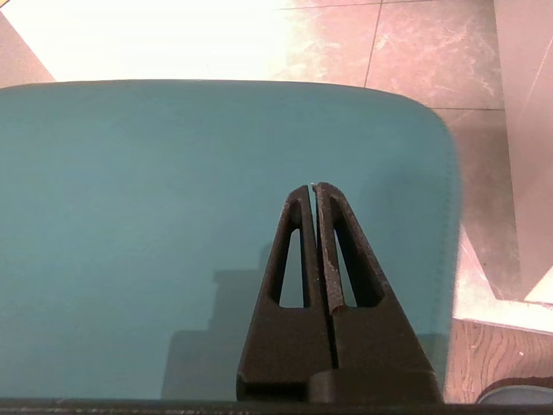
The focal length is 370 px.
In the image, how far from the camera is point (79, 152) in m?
0.264

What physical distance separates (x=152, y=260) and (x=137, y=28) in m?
1.774

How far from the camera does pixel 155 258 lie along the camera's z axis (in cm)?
20.4

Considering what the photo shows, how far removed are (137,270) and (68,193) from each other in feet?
0.280

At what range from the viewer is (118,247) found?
0.700 ft

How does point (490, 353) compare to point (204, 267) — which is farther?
point (490, 353)

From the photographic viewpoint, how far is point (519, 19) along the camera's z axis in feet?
2.879

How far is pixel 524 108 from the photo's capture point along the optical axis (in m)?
0.761

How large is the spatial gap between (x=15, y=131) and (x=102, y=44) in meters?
1.594

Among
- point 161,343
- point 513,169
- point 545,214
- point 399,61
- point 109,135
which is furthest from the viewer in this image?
point 399,61

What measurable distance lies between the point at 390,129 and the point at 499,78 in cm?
104.8

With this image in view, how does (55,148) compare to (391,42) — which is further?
(391,42)

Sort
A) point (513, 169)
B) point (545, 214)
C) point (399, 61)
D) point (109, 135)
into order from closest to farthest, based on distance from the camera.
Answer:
point (109, 135) < point (545, 214) < point (513, 169) < point (399, 61)

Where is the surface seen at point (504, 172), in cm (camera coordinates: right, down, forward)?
(54.2, -8.4, 86.3)

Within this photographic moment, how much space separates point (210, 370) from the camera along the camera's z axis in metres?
0.172

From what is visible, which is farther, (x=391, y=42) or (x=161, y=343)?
(x=391, y=42)

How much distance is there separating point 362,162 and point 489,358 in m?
0.619

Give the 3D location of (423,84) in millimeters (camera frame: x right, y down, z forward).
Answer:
(437, -366, 1095)

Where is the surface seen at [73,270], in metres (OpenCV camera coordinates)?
(-0.115, 0.036, 0.212)

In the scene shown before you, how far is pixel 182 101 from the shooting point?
277 millimetres

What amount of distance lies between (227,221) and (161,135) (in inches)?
3.60

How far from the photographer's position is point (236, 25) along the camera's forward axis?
150.9cm

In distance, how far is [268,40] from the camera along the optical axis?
1.398 metres
